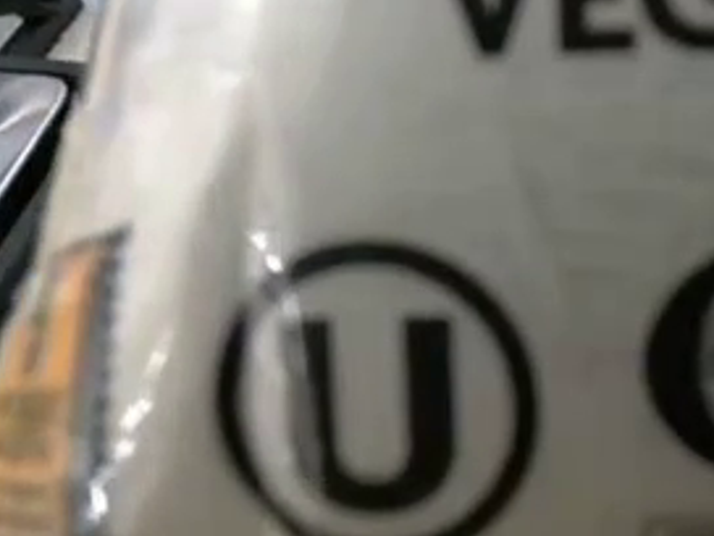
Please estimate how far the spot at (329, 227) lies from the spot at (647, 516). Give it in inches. 1.1 inches
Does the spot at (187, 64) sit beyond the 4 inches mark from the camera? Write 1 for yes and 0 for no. 0
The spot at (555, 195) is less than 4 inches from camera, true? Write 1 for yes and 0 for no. 1
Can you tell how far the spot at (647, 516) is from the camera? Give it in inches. 2.0 inches
